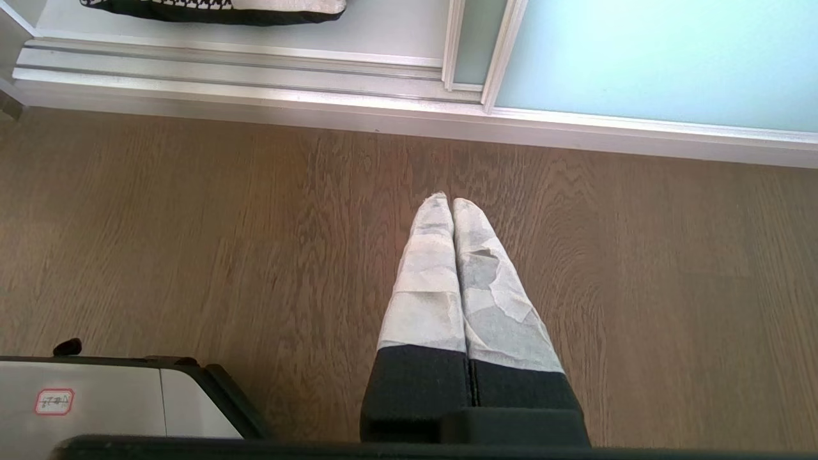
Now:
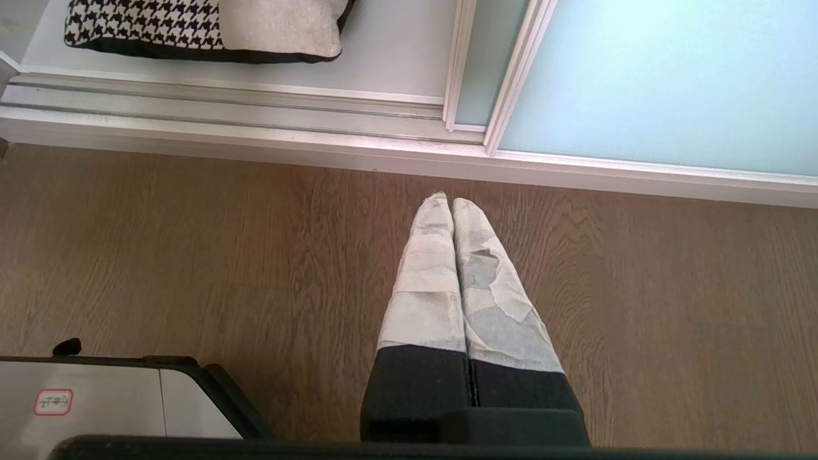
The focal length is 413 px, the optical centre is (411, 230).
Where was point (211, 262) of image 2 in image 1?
[219, 218]
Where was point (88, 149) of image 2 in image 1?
[100, 112]
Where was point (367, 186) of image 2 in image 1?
[369, 146]
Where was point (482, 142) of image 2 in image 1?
[479, 101]
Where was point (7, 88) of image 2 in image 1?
[23, 51]
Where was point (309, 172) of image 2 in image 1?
[314, 133]
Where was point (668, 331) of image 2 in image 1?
[659, 282]
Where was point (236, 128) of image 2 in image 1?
[243, 88]
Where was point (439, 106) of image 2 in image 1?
[438, 68]
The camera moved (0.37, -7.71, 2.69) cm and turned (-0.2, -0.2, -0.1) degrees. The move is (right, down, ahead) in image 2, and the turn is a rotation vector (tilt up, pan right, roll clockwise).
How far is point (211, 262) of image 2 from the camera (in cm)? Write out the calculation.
Match in image 1: (219, 218)
Lens distortion: small
Corrected for the turn = (219, 218) rotated by (0.2, 0.2, 0.1) degrees = (221, 216)
Disparity in y = 216 - 262 = -46 px
Pixels from centre = 216 - 230 = -14 px
Depth = (focal length · move down - pixels from centre · move ahead) / disparity = (413 · (-7.71) - (-14) · 2.69) / (-46) = (-3184.23 - (-37.66)) / (-46) = -3146.57 / (-46) = 68.4 cm
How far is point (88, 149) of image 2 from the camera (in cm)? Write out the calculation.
Match in image 1: (100, 112)
Lens distortion: small
Corrected for the turn = (100, 112) rotated by (0.2, 0.2, 0.1) degrees = (102, 110)
Disparity in y = 110 - 149 = -39 px
Pixels from centre = 110 - 230 = -120 px
Depth = (focal length · move down - pixels from centre · move ahead) / disparity = (413 · (-7.71) - (-120) · 2.69) / (-39) = (-3184.23 - (-322.8)) / (-39) = -2861.43 / (-39) = 73.4 cm
